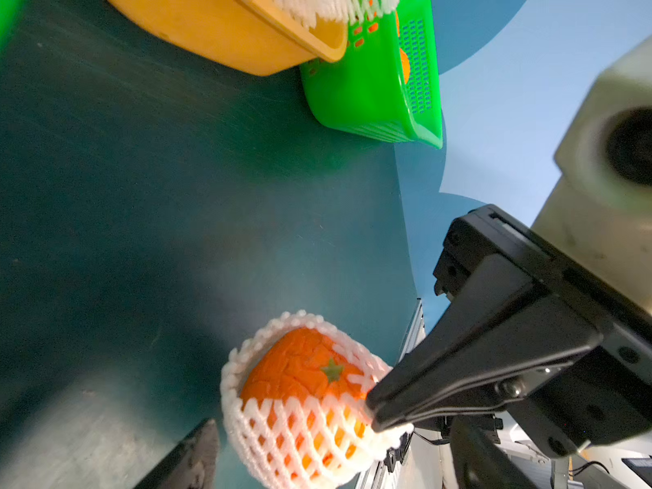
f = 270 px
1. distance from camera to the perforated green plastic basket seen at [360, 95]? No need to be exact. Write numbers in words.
Two hundred twenty-two millimetres
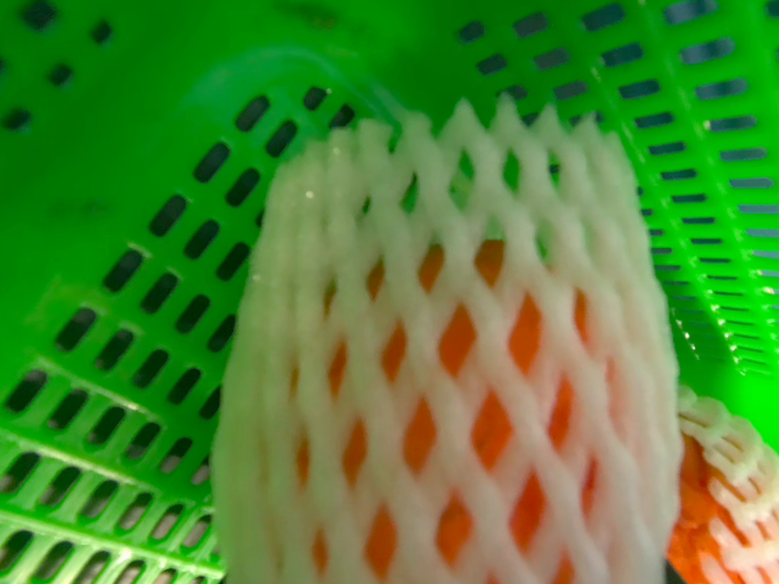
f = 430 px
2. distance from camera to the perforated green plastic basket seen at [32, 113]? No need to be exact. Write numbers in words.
Sixty-one millimetres
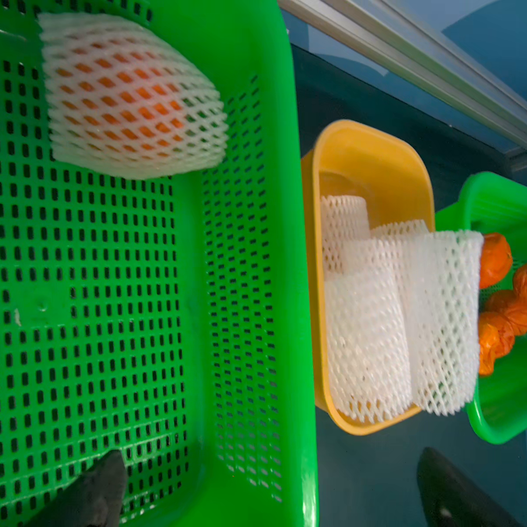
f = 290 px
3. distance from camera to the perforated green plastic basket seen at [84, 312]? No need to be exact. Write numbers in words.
One hundred ninety-six millimetres
